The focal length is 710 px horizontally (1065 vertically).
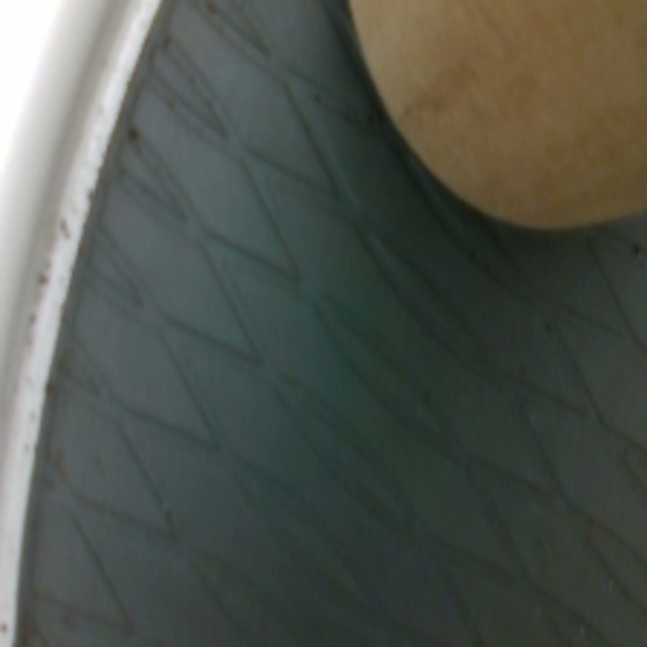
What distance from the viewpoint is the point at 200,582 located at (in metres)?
0.10

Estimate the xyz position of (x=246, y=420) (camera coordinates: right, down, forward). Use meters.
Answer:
(-0.013, 0.009, 0.103)

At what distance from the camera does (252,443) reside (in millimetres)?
103

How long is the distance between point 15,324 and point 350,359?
0.150 ft

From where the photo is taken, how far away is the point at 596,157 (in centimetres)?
6.8

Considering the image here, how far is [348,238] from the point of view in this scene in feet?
0.34

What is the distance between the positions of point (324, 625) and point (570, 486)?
1.60 inches

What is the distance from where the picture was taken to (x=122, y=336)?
10.0 centimetres

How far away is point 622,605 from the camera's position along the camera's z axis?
113 millimetres

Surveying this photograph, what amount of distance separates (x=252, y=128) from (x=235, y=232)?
1.0 centimetres

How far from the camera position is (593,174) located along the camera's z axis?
7.2cm

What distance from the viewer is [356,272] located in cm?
10.5

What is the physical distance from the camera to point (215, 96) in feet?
0.33

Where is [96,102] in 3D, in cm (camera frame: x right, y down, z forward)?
(-3.2, -2.0, 9.7)

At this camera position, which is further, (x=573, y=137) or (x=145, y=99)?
(x=145, y=99)

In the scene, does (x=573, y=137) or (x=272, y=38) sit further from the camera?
(x=272, y=38)

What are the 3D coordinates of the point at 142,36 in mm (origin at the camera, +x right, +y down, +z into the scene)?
(-27, -27, 100)

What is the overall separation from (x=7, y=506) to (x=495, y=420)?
2.75 inches

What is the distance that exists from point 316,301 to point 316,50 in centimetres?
2.4

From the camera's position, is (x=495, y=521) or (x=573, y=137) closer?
(x=573, y=137)
